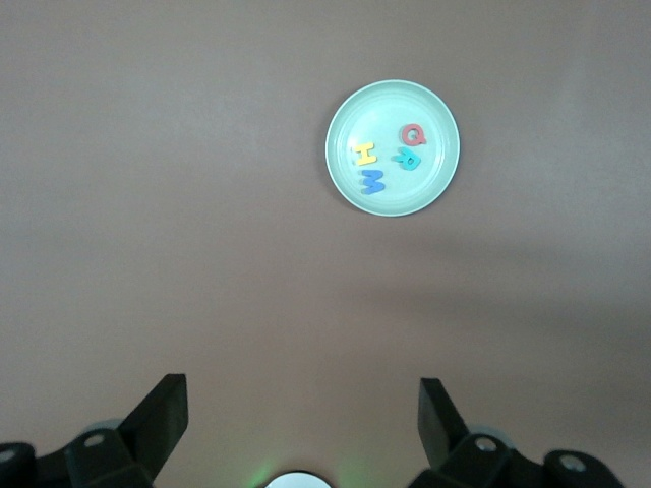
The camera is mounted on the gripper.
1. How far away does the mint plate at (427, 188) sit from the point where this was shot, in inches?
Approximately 24 inches.
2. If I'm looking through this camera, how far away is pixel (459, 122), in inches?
Pixel (459, 122) sits about 24 inches away.
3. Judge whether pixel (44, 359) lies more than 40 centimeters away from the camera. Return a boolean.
true
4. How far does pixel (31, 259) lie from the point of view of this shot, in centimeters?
Pixel (31, 259) sits about 67 centimeters away.
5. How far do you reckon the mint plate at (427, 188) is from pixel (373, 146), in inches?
It comes to 4 inches.
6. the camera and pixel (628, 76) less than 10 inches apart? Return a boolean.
false
